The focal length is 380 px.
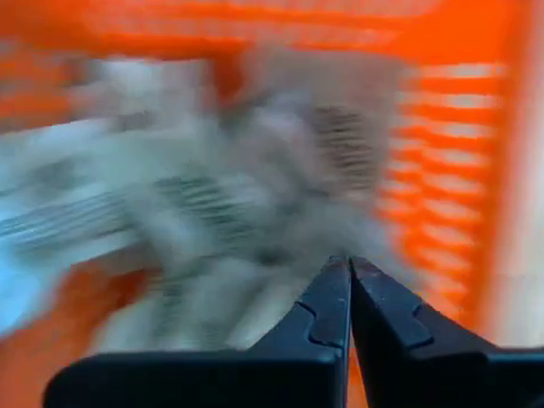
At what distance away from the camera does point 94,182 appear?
12.0 cm

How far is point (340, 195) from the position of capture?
0.128m

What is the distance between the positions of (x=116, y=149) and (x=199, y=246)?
39mm

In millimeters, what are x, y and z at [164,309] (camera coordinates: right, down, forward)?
(-35, 35, 129)

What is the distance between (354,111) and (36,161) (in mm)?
97

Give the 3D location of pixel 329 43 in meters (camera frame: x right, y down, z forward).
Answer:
(0.019, -0.052, 0.120)

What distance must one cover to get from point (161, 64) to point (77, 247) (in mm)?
62

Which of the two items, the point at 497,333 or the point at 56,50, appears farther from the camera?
the point at 497,333

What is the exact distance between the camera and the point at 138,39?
0.373 ft

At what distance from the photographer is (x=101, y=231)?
123 mm

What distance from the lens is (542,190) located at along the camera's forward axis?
14.5 centimetres

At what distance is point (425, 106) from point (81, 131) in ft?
0.365

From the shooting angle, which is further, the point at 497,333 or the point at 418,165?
the point at 497,333

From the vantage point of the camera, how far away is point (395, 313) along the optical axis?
6.8 centimetres

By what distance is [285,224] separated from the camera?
128mm

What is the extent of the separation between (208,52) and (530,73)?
0.382 ft

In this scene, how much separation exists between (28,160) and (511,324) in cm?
20.1

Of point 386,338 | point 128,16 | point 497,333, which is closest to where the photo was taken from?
point 386,338

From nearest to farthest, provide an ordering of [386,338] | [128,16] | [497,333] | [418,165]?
[386,338]
[128,16]
[418,165]
[497,333]

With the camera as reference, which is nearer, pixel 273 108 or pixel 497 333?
pixel 273 108

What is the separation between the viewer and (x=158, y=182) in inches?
4.82

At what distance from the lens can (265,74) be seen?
120mm

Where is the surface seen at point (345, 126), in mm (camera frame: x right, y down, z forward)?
(25, -26, 124)
